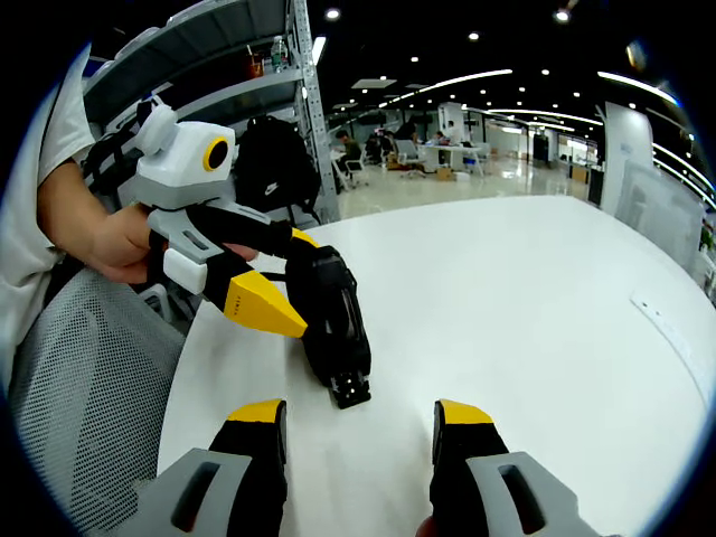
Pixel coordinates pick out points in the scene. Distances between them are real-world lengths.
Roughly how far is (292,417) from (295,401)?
0.052ft

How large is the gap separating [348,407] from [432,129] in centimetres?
649.4

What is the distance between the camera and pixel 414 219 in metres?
0.479

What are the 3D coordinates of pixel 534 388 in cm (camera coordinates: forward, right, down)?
(13.9, 13.9, 8.5)

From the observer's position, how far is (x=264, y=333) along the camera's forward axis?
24.5cm

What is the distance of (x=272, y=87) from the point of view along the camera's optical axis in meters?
0.733

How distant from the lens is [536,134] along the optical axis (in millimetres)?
3810

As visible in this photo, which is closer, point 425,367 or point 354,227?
point 425,367

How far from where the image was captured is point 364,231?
46.0 cm

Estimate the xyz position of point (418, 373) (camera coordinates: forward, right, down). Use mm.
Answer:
(181, 47, 74)

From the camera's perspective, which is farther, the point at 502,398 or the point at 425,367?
the point at 425,367

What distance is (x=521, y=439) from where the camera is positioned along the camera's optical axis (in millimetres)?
109

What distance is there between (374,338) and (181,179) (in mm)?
207

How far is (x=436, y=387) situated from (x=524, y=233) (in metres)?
0.375

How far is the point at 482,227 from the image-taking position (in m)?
0.410

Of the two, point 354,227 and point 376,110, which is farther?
point 376,110

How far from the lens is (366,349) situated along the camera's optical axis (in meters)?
0.168
